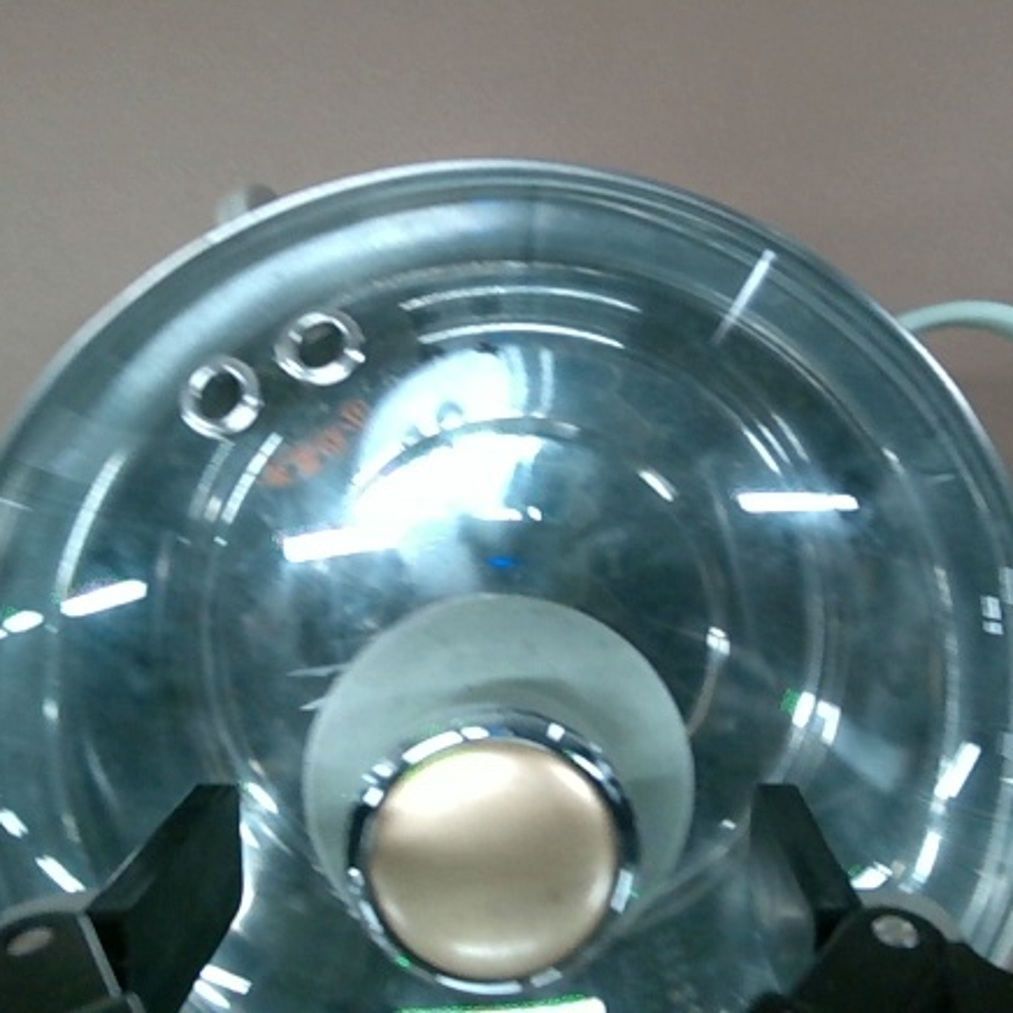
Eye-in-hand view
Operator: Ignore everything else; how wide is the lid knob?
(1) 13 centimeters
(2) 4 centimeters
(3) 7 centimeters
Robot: 2
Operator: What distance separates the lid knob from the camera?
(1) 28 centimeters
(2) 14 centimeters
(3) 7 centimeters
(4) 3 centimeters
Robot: 2
